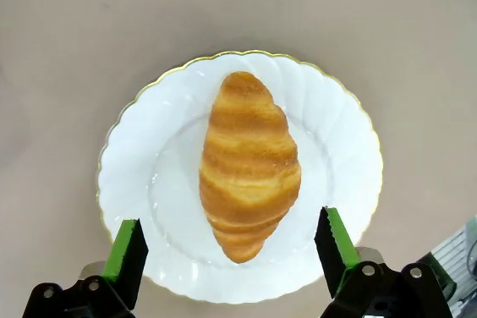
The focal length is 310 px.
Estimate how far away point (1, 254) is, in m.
0.273
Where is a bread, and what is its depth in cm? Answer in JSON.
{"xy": [250, 168], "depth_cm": 18.1}
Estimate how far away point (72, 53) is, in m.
0.205
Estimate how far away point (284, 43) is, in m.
0.202
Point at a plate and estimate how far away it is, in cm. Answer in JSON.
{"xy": [150, 154], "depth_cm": 21.7}
